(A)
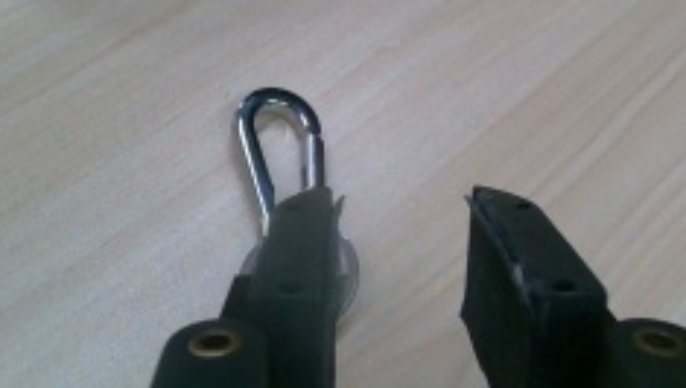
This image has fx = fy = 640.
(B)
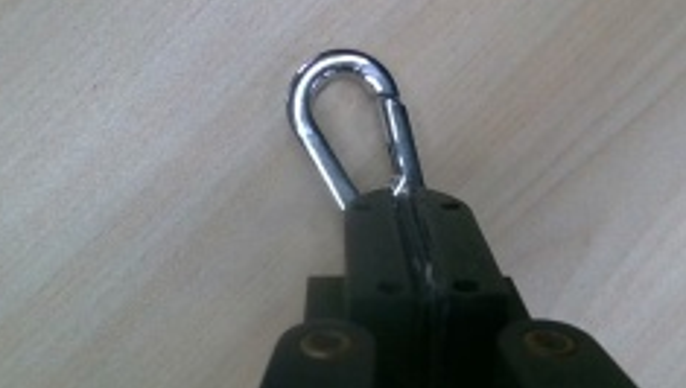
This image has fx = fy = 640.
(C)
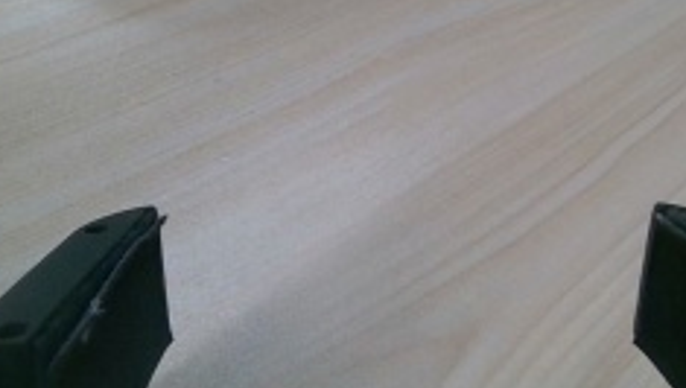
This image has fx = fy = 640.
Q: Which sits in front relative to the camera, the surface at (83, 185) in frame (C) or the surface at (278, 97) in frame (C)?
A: the surface at (83, 185) in frame (C)
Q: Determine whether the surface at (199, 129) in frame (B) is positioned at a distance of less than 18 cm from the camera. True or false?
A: True.
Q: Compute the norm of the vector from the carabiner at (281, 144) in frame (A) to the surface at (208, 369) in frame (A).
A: Estimated: 11.0 cm.
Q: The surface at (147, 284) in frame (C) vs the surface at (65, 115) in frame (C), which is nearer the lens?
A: The surface at (147, 284) in frame (C).
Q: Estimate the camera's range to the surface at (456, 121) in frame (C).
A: I'd estimate 18.3 cm.
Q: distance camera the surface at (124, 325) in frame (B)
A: 13.7 cm, roughly.
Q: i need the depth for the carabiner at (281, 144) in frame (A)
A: It's 17.1 cm away.
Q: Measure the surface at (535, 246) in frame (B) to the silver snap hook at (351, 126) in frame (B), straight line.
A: Straight line: 5.0 cm.
